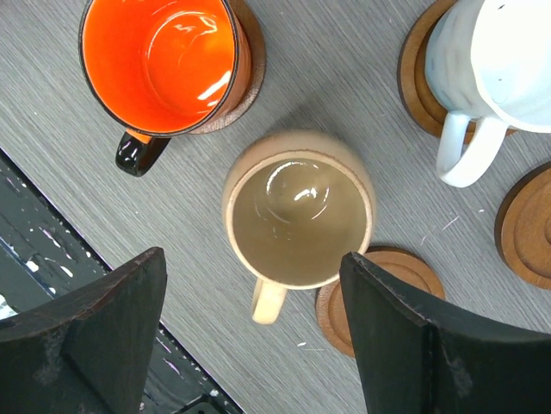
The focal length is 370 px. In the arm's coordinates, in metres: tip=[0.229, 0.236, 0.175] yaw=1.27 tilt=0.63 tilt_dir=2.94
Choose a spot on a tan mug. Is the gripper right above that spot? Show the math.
Tan mug: pixel (298, 187)
Going straight down, the gripper lands at: (268, 186)
Gap right in the picture ≈ 0.024 m
Gap up in the picture ≈ 0.000 m
Picture right, in the arm's axes = (cos(yaw), sin(yaw)) = (cos(1.27), sin(1.27)) = (0.296, 0.955)
Picture up, in the arm's axes = (-sin(yaw), cos(yaw)) = (-0.955, 0.296)
Move = gap right × picture right + gap up × picture up = 0.024 × (0.296, 0.955) + 0.000 × (-0.955, 0.296) = (0.007, 0.023) m
Goal = tip + move = (0.229, 0.236) + (0.007, 0.023) = (0.236, 0.259) m
Length of the move = √(0.007² + 0.023²) = 0.024 m
Lined up (within 0.02 m)? 0.024 ≥ 0.02, so no
